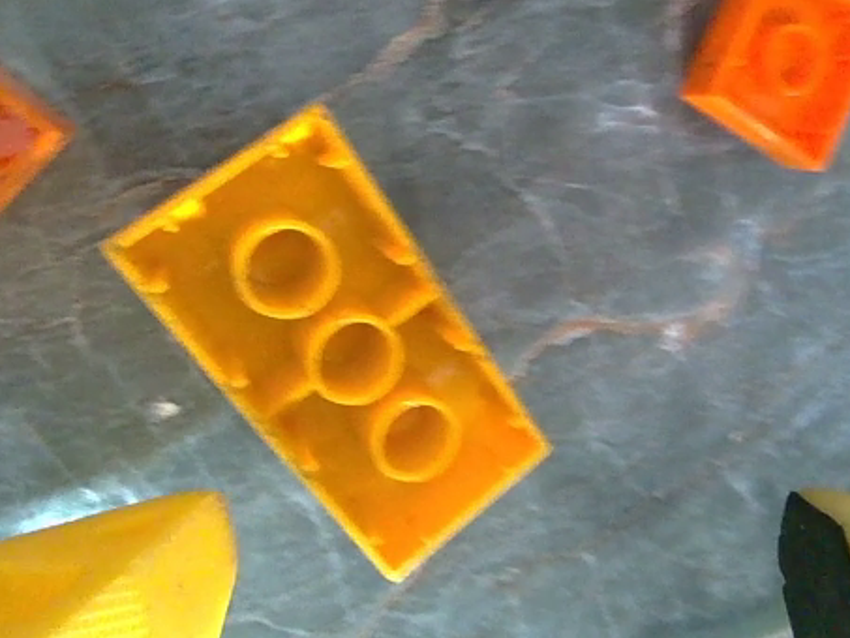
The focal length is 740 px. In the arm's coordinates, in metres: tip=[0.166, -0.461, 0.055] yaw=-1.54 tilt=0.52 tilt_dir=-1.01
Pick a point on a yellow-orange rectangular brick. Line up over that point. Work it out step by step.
Yellow-orange rectangular brick: at (331, 340)
Where the gripper would land: (437, 459)
Gap right in the picture ≈ -0.013 m
Gap up in the picture ≈ 0.018 m
Picture right, in the arm's axes = (cos(yaw), sin(yaw)) = (cos(-1.54), sin(-1.54)) = (0.031, -1.000)
Picture up, in the arm's axes = (-sin(yaw), cos(yaw)) = (1.000, 0.031)
Move = gap right · picture right + gap up · picture up = -0.013 · (0.031, -1.000) + 0.018 · (1.000, 0.031) = (0.018, 0.014) m
Goal = tip + move = (0.166, -0.461) + (0.018, 0.014) = (0.184, -0.447) m
Length of the move = √(0.018² + 0.014²) = 0.023 m
Lined up to begin with (within 0.02 m)? 0.023 ≥ 0.02, so no
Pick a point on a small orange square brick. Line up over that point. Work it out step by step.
Small orange square brick: at (785, 49)
Where the gripper would land: (437, 459)
Gap right in the picture ≈ 0.076 m
Gap up in the picture ≈ 0.063 m
Picture right, in the arm's axes = (cos(yaw), sin(yaw)) = (cos(-1.54), sin(-1.54)) = (0.031, -1.000)
Picture up, in the arm's axes = (-sin(yaw), cos(yaw)) = (1.000, 0.031)
Move = gap right · picture right + gap up · picture up = 0.076 · (0.031, -1.000) + 0.063 · (1.000, 0.031) = (0.065, -0.074) m
Goal = tip + move = (0.166, -0.461) + (0.065, -0.074) = (0.231, -0.535) m
Length of the move = √(0.065² + (-0.074)²) = 0.098 m
Lined up to begin with (within 0.02 m)? 0.098 ≥ 0.02, so no
